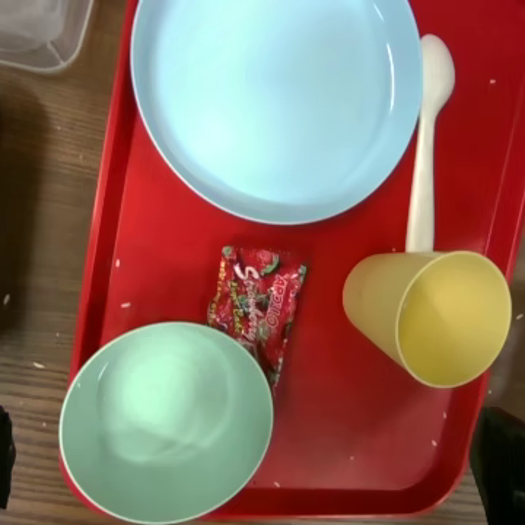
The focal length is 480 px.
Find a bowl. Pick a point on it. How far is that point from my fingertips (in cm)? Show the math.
Where the fingertips would meet: at (241, 431), depth ≈ 9.5 cm
Bowl: at (165, 413), depth ≈ 30.8 cm
Ahead = object depth - fingertip depth = 30.8 - 9.5 = 21.3 cm
Right of the fingertips ≈ -5.2 cm
Down from the fingertips ≈ 6.4 cm
Distance = √(ahead² + right² + down²) = √(21.3² + (-5.2)² + 6.4²) = 22.8 cm
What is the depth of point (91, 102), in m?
0.278
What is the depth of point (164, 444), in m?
0.310
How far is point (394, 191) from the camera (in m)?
0.333
